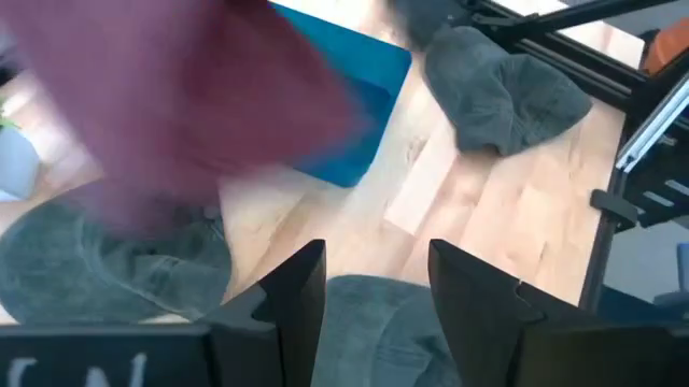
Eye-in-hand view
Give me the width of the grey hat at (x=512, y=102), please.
Somewhere near 22.0 centimeters.
